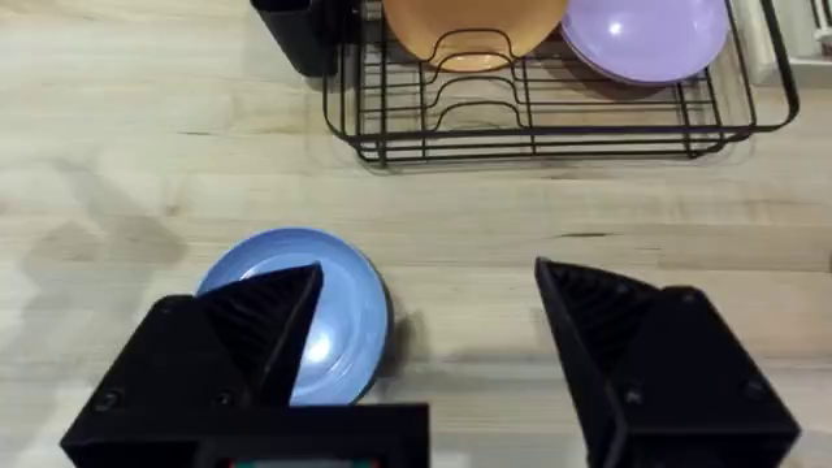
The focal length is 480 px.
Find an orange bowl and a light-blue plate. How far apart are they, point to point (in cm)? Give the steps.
Orange bowl: at (466, 34), depth ≈ 48.0 cm
Light-blue plate: at (351, 323), depth ≈ 43.8 cm
Offset in the image plane ≈ 30.4 cm
Depth offset = 48.0 - 43.8 = 4.2 cm
Total distance = sqrt(offset in the image plane^2 + depth offset^2) = sqrt(30.4^2 + 4.2^2) = 30.7 cm
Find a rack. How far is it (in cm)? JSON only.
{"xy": [536, 109], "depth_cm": 50.4}
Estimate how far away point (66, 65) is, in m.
0.52
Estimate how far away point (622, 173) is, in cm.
48.5
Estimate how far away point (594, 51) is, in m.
0.48
